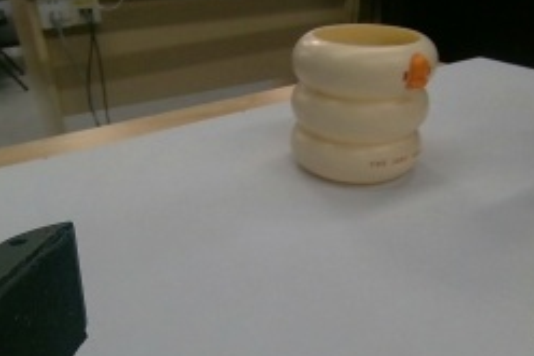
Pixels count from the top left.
the cream ribbed cup, width
Measure in inches. Answer in JSON.
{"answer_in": 3.8}

Guess how far the cream ribbed cup is from the lens. Measure in inches. Answer in JSON.
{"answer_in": 12.6}

